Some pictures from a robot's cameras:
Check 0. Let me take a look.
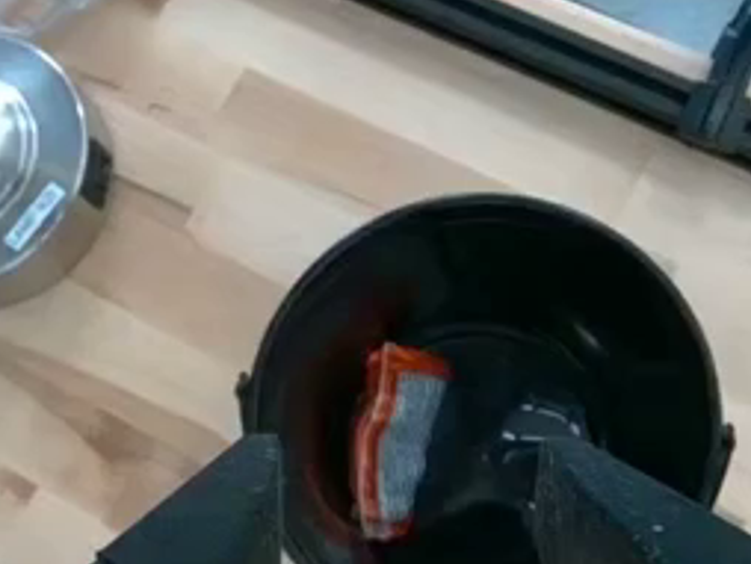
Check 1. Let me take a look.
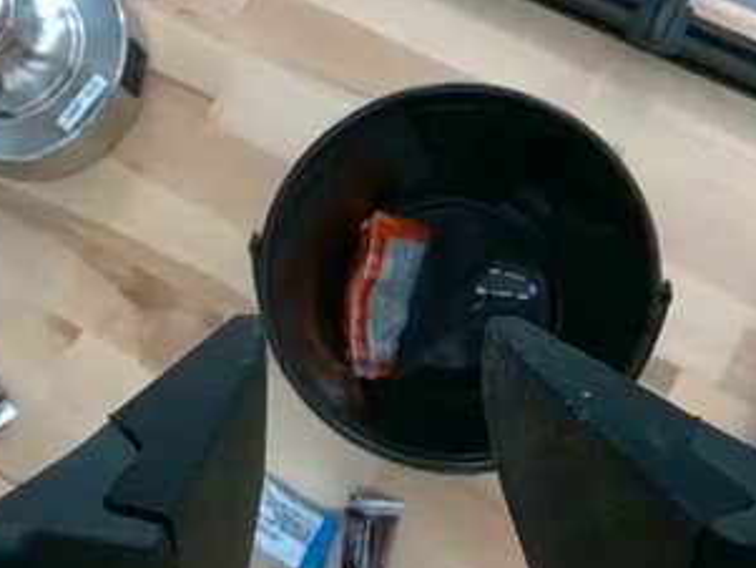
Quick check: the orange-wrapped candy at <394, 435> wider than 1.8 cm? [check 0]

yes

